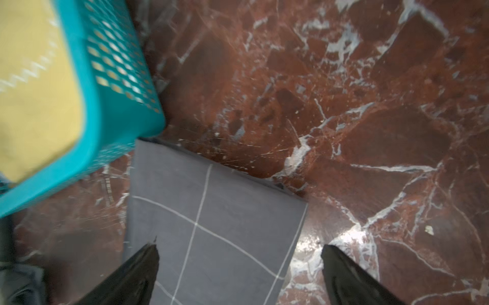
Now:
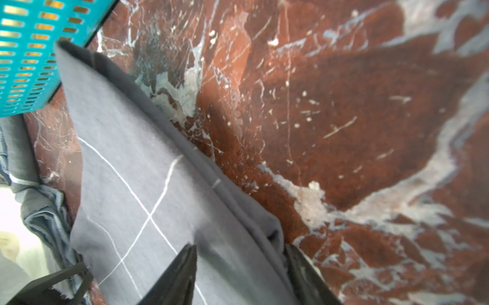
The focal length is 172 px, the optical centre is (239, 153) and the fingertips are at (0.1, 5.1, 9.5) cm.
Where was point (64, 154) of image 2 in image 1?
[55, 235]
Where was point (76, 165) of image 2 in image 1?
[67, 242]
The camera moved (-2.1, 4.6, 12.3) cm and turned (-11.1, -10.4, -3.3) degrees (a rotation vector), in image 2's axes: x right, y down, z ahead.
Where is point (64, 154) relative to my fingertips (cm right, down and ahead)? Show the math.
In image 1: (55, 235)
Lens distortion: small
Without the rotation = (55, 235) rotated by (11.1, 10.4, 3.3) degrees = (117, 181)
Shift in x = 117 - 64 = 53 px
Pixels from centre = 117 - 239 = -122 px
Depth = (focal length · move right - pixels from centre · move ahead) / shift = (172 · (-2.1) - (-122) · 12.3) / 53 = (-361.2 - (-1500.6)) / 53 = 1139.4 / 53 = 21.5 cm
Right of the camera = (x - centre x) · depth / focal length = (64 - 239) · 21.5 / 172 = -21.9 cm
Down from the camera = (y - centre y) · depth / focal length = (154 - 153) · 21.5 / 172 = 0.1 cm
From the fingertips = (right, down, depth) - fingertips = (-21.9, 0.1, 21.5) - (0.1, 5.1, 9.5) = (-22.0, -5.0, 12.0) cm
Would the fingertips close on that exact spot? no
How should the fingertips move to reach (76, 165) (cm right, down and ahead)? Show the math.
In image 1: (67, 242)
Lens distortion: small
Without the rotation = (67, 242) rotated by (11.1, 10.4, 3.3) degrees = (126, 187)
Shift in x = 126 - 76 = 50 px
Pixels from centre = 126 - 239 = -113 px
Depth = (focal length · move right - pixels from centre · move ahead) / shift = (172 · (-2.1) - (-113) · 12.3) / 50 = (-361.2 - (-1389.9)) / 50 = 1028.7 / 50 = 20.6 cm
Right of the camera ≈ -19.6 cm
Down from the camera ≈ 1.3 cm
From the fingertips = (right, down, depth) - fingertips = (-19.6, 1.3, 20.6) - (0.1, 5.1, 9.5) = (-19.7, -3.8, 11.1) cm
Would the fingertips close on that exact spot? no
